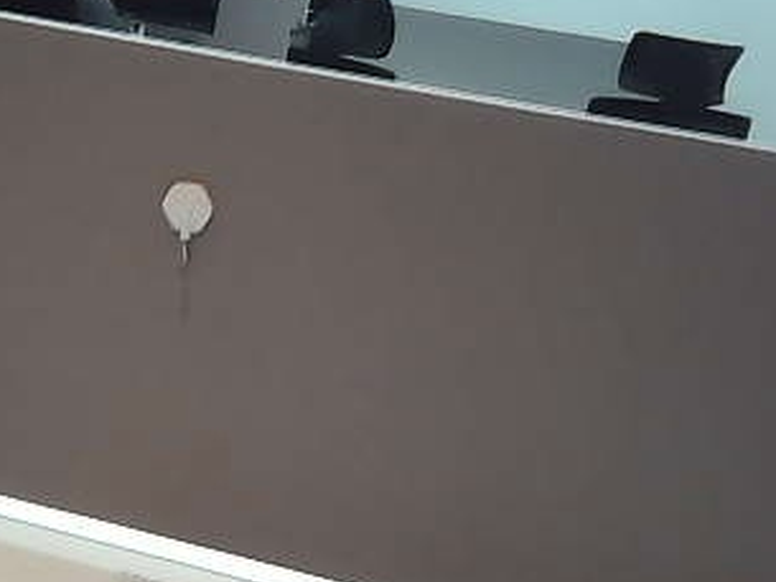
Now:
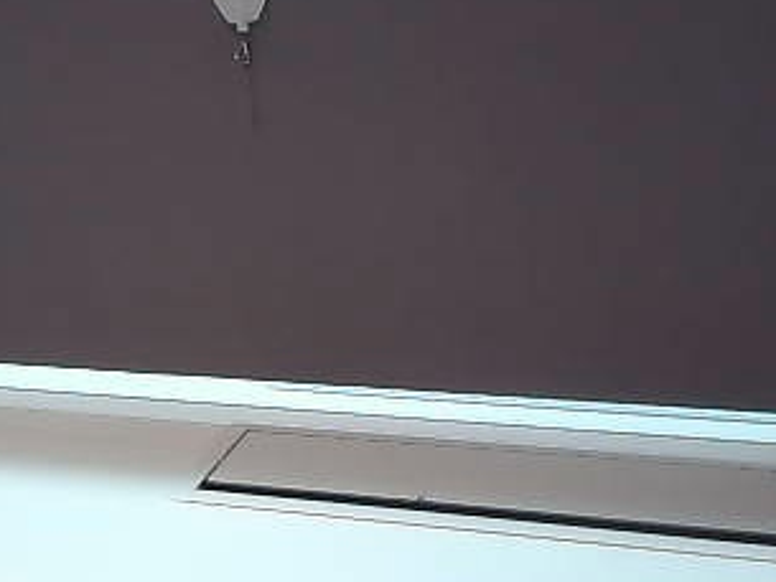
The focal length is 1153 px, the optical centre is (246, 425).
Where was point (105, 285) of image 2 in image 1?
[20, 425]
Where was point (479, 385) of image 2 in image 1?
[346, 577]
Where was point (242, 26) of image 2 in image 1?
[185, 235]
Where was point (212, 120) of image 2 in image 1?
[145, 306]
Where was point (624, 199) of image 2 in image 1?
[494, 450]
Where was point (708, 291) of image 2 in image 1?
[552, 539]
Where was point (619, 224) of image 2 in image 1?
[487, 470]
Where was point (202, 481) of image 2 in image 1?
out of view
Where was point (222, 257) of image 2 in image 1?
[134, 424]
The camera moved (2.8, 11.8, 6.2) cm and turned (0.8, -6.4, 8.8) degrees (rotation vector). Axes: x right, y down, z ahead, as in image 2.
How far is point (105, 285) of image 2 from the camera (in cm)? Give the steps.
Same point in image 1: (20, 425)
Lens distortion: small
Corrected for the turn = (20, 425) rotated by (-0.8, 6.4, -8.8) degrees = (155, 465)
Disparity in y = 465 - 285 = 180 px
Pixels from centre = 465 - 425 = 40 px
Depth = (focal length * move down - pixels from centre * move ahead) / disparity = (1153 * 11.8 - 40 * 6.2) / 180 = (13605.4 - 248) / 180 = 13357.4 / 180 = 74.2 cm
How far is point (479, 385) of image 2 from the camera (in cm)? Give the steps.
Same point in image 1: (346, 577)
Lens distortion: small
Corrected for the turn = (346, 577) rotated by (-0.8, 6.4, -8.8) degrees = (501, 569)
Disparity in y = 569 - 385 = 184 px
Pixels from centre = 569 - 425 = 144 px
Depth = (focal length * move down - pixels from centre * move ahead) / disparity = (1153 * 11.8 - 144 * 6.2) / 184 = (13605.4 - 892.8) / 184 = 12712.6 / 184 = 69.1 cm
